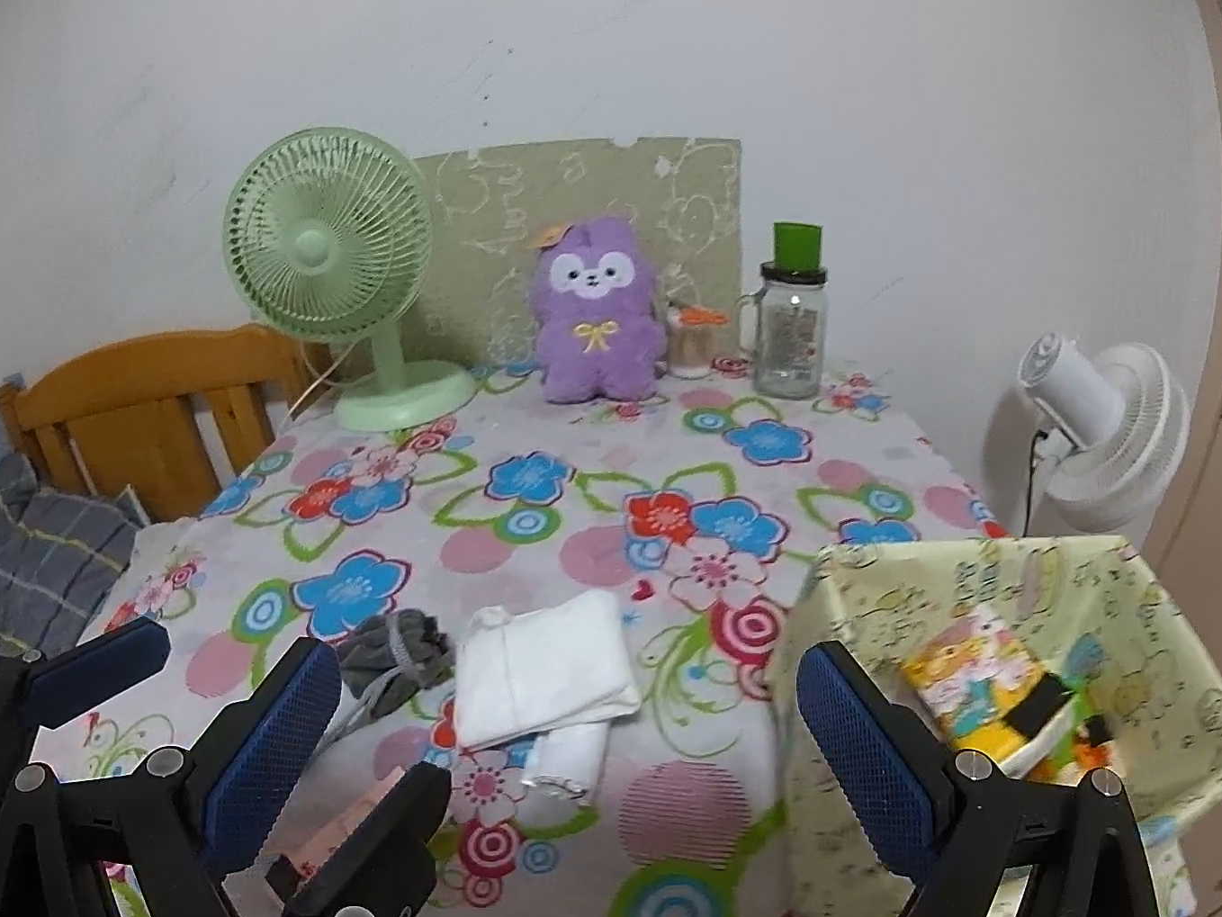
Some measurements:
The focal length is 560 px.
So that the arms' paths don't cross, which object should the right-hand arm in the image handle, the purple plush toy at (595, 286) or the green desk fan at (329, 217)? Answer in JSON.
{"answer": "the purple plush toy"}
Which side of the purple plush toy at (595, 286), left or right in the camera view, faces away from the green desk fan at (329, 217)? Answer in JSON.
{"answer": "right"}
